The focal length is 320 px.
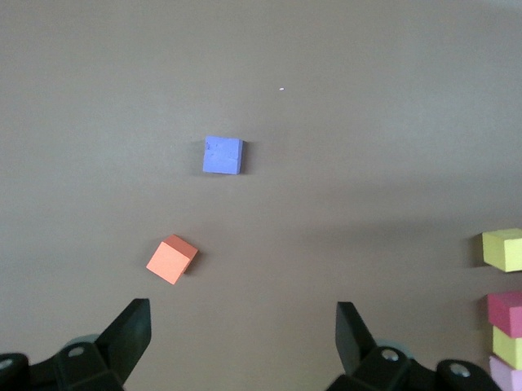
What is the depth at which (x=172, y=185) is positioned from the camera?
2.008 feet

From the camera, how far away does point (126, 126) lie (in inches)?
23.66

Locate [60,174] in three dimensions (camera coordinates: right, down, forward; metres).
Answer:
(-0.400, -0.048, 0.615)

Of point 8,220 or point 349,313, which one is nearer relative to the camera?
point 349,313

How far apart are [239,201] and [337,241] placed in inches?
8.22

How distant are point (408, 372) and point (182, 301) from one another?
60.1 cm

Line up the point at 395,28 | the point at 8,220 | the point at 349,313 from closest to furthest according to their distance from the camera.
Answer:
the point at 349,313, the point at 395,28, the point at 8,220

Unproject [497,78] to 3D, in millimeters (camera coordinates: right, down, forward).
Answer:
(430, -223, 575)

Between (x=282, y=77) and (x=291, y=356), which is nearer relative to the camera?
(x=282, y=77)

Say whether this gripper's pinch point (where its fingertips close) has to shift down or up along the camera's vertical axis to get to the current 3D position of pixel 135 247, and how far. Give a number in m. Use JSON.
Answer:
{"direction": "down", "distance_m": 0.034}

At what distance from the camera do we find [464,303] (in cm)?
62.8

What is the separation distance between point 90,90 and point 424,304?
0.77m

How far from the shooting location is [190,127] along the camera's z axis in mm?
598

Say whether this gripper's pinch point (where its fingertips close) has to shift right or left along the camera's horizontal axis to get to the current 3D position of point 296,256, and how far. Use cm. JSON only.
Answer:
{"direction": "right", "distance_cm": 7.5}

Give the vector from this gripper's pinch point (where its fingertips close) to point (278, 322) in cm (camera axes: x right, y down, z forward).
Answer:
(3.9, 18.8, 47.6)

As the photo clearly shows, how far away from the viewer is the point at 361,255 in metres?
0.62

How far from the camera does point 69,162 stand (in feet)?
2.01

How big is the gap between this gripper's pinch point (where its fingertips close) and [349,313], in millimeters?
57

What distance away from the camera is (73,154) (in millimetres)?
610

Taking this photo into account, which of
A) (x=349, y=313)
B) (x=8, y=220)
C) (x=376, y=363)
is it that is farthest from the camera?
(x=8, y=220)

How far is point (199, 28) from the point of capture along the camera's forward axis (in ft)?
1.89

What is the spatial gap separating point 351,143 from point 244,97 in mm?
218

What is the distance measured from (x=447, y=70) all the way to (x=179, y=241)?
1.948ft

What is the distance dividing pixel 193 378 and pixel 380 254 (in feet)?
1.52

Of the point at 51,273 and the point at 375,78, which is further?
the point at 51,273

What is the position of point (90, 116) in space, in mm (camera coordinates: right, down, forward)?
(-332, -157, 600)

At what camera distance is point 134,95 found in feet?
1.95
